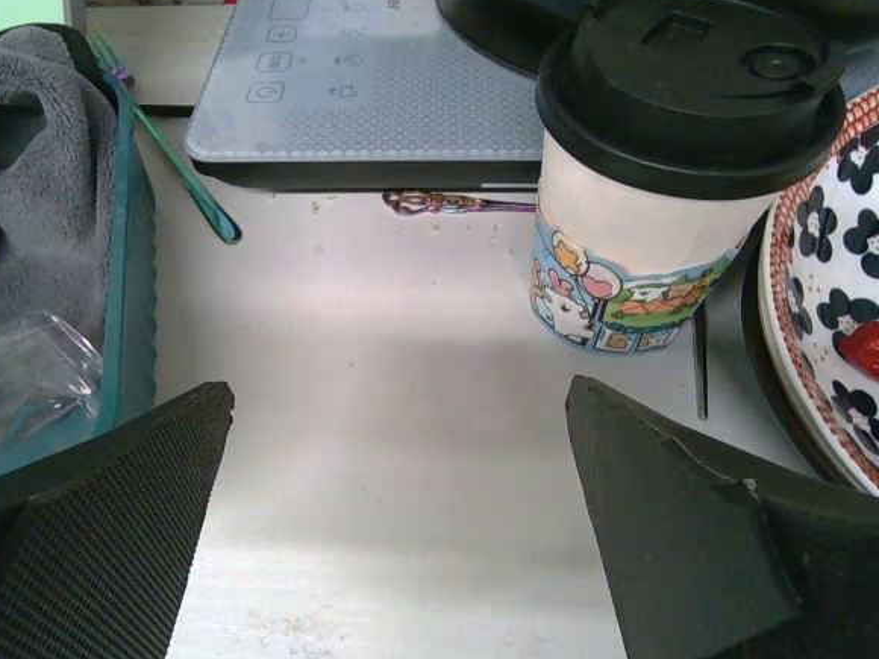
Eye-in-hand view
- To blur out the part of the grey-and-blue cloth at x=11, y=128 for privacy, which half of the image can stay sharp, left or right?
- Right.
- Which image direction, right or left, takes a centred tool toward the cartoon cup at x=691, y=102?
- Right.
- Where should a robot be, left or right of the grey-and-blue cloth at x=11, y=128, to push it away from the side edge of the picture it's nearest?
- Left.
